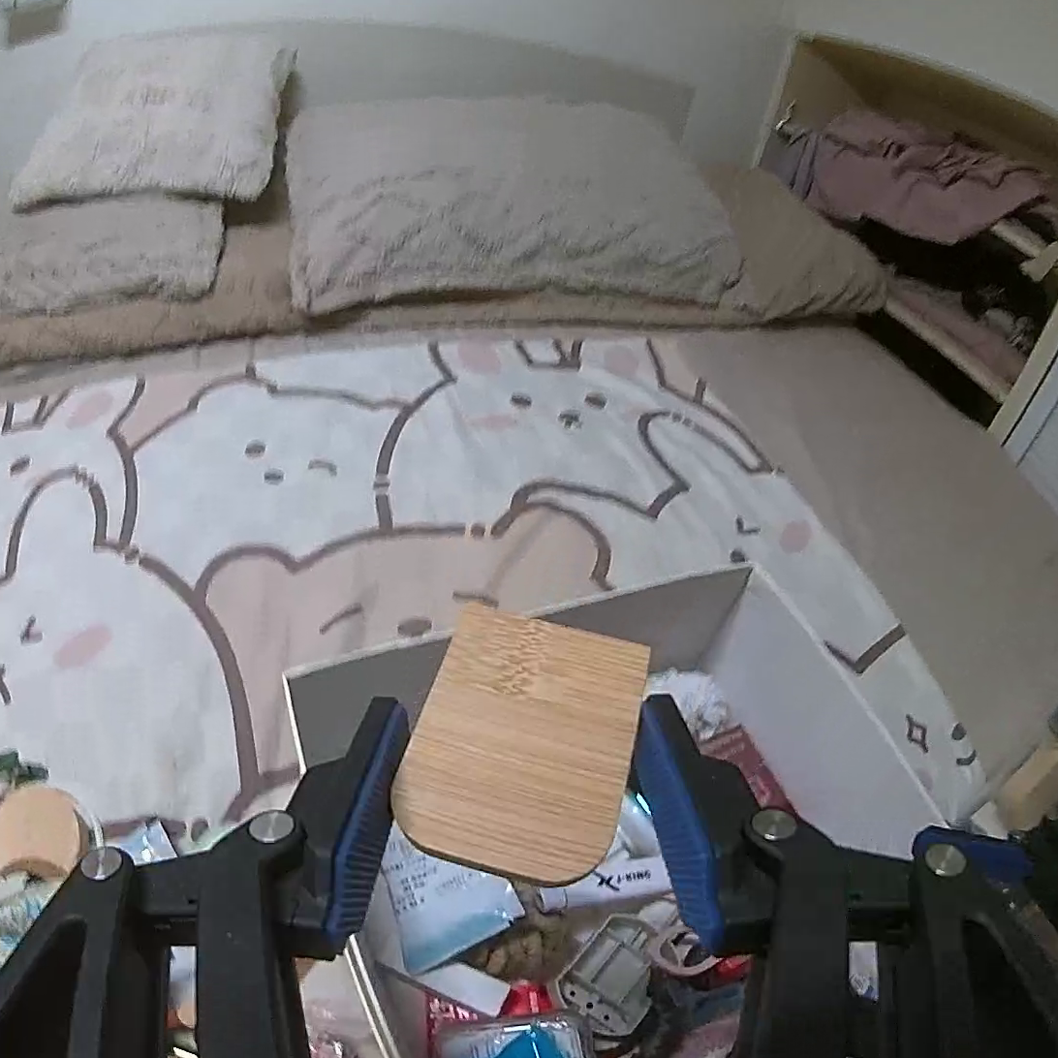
> Which horizontal direction does the white box near (729, 624) take toward the wooden tag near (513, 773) in this image, right or left?
1: right 2: left
2
> The wooden tag is the target. Does the white box near (729, 624) need to go farther from the camera or closer to it to reach it? Pick one.
1: closer 2: farther
1
> Is the wooden tag less than 0.08 meters wide?
1: Yes 2: No
1
